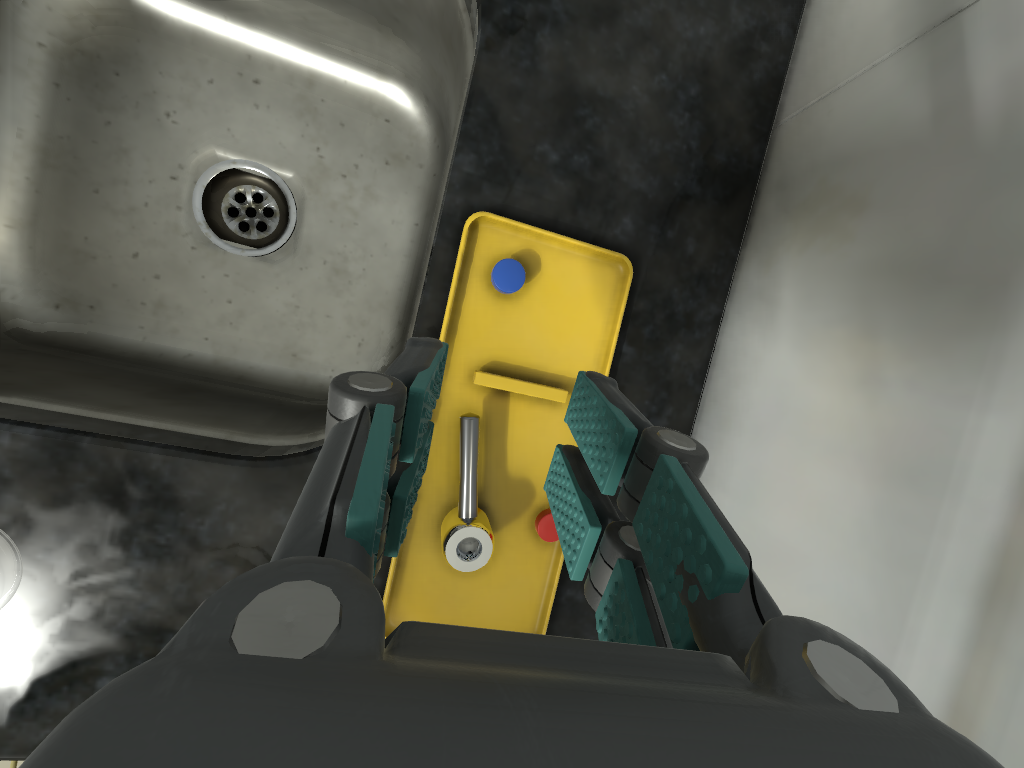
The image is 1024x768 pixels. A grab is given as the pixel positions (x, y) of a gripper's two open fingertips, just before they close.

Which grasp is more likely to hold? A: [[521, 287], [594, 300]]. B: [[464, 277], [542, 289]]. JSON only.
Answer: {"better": "B", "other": "finger_hits_object"}

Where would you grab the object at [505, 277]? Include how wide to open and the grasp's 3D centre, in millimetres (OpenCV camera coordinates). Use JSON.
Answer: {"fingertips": [[483, 252], [526, 305]], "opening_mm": 41, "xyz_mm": [-4, -64, 241]}

